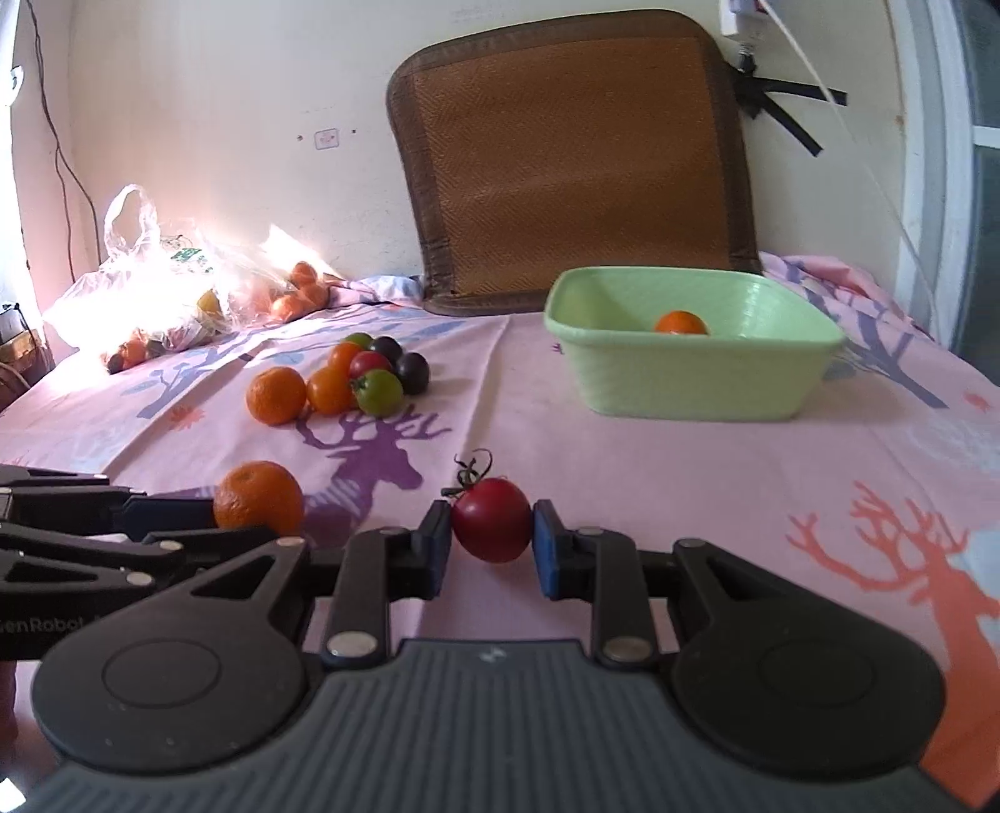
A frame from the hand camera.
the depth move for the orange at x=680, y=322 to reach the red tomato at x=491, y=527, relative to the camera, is closer
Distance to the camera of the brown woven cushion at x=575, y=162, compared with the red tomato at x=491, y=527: farther.
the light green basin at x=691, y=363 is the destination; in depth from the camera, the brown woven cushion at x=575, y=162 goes closer
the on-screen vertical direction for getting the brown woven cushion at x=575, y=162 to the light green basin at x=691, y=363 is down
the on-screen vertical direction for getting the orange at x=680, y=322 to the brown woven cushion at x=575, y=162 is up
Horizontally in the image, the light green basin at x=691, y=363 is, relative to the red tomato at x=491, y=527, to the right.
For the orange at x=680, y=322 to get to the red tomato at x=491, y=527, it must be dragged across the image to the left.
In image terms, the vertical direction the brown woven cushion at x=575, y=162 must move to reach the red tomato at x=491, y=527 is down.
